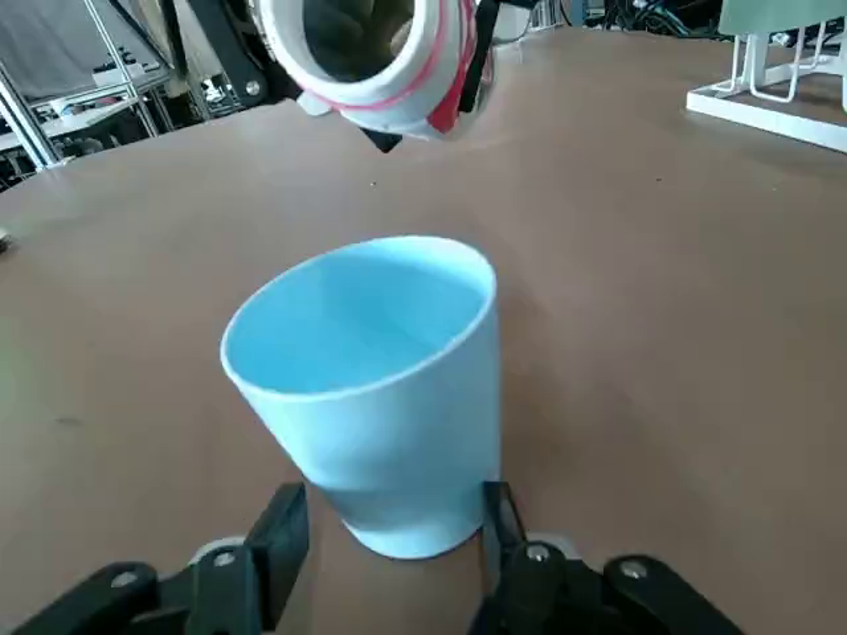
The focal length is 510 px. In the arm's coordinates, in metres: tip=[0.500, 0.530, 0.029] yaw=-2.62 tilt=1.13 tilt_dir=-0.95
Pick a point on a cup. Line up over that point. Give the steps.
Cup: at (377, 397)
Spot straight below the gripper: (415, 546)
Error right in the picture: about 0.011 m (measured in the arm's xy plane; from this camera angle, the point appears left of the landing spot)
Error up in the picture: about -0.018 m (measured in the arm's xy plane; from this camera angle, the point appears above the landing spot)
Picture right, in the arm's axes = (cos(yaw), sin(yaw)) = (cos(-2.62), sin(-2.62)) = (-0.867, -0.498)
Picture up, in the arm's axes = (-sin(yaw), cos(yaw)) = (0.498, -0.867)
Move = error right * picture right + error up * picture up = 0.011 * (-0.867, -0.498) + (-0.018) * (0.498, -0.867) = (-0.019, 0.010) m
Target = tip + move = (0.500, 0.530) + (-0.019, 0.010) = (0.481, 0.540) m
Length of the move = sqrt((-0.019)^2 + 0.010^2) = 0.021 m
Lined up already (within 0.02 m)? 0.021 >= 0.02, so no
